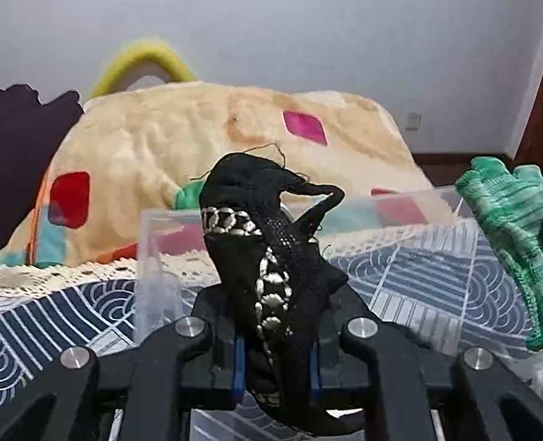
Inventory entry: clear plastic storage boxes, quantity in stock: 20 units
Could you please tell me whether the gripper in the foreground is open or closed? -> Closed, pinching something
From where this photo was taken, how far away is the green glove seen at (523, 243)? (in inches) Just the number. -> 6.0
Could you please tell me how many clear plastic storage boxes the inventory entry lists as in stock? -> The inventory entry lists 20 units in stock.
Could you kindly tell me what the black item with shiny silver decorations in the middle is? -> It is a piece of black fabric decorated with shiny silver pieces.
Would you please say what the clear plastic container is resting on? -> On navy and white patterned fabric
